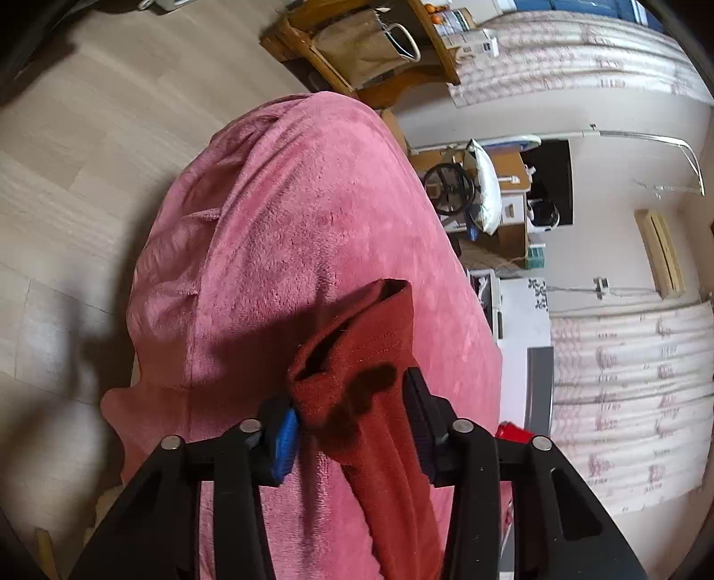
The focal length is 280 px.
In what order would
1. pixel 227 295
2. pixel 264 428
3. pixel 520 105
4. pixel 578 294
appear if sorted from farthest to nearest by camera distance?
pixel 578 294 > pixel 520 105 > pixel 227 295 > pixel 264 428

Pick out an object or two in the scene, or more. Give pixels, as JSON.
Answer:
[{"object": "wood floor", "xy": [89, 133]}, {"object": "bag", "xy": [366, 45]}]

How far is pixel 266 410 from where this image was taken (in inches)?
3.49

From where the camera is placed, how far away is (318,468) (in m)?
0.110

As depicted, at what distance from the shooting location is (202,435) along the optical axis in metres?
0.121

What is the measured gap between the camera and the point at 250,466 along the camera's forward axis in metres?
0.060

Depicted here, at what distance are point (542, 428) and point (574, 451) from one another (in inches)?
14.70

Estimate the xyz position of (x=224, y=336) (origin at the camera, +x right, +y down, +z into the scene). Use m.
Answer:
(-0.071, 0.017, 0.133)

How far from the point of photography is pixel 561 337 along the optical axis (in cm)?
162.4

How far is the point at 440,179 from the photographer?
913 millimetres

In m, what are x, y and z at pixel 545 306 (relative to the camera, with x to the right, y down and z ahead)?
(1.381, 0.015, 1.704)

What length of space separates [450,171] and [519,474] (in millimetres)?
1013

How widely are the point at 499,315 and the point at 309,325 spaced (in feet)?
6.233

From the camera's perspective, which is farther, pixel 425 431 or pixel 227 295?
pixel 227 295

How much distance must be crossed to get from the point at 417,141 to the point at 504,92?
2.334ft

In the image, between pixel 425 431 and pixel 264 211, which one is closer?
pixel 425 431

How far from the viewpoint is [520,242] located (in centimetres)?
170.3

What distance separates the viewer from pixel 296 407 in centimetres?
10.1
